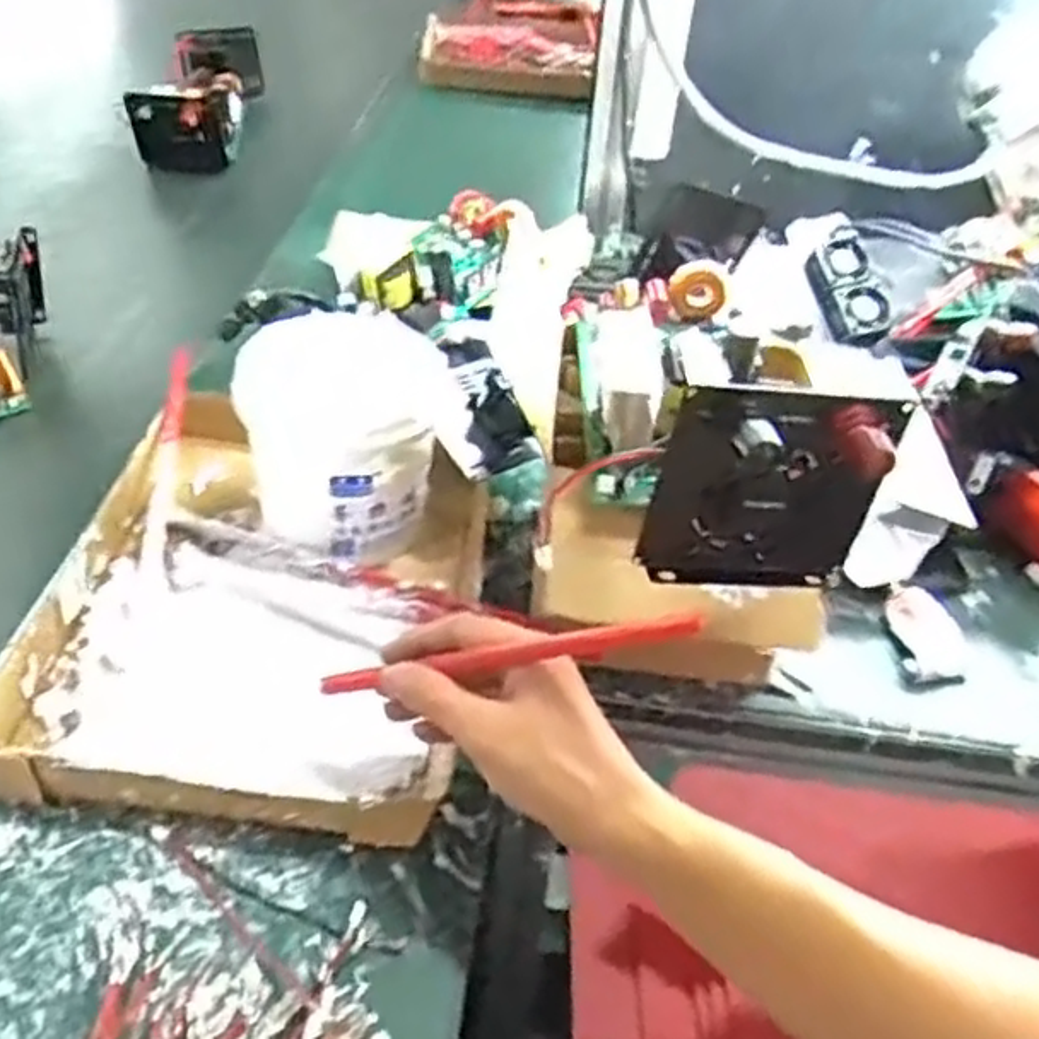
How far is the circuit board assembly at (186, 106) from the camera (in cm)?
119.2
